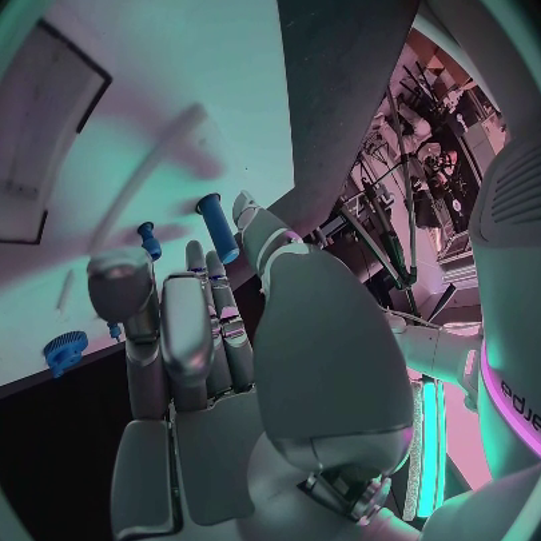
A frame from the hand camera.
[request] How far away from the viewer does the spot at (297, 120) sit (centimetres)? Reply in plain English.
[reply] 12.6cm or so.
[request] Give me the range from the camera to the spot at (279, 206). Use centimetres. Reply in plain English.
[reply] About 26.1cm from the camera.
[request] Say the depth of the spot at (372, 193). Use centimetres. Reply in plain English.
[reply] The depth is 59.8cm.
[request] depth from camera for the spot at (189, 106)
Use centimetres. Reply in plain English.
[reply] Estimated at 6.7cm.
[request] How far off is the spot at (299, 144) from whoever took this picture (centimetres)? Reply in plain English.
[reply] 15.8cm, roughly.
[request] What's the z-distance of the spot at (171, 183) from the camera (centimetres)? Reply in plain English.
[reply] It's roughly 9.4cm from the lens.
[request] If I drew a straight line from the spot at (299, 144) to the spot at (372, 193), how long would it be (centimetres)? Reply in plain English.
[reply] 58.2cm or so.
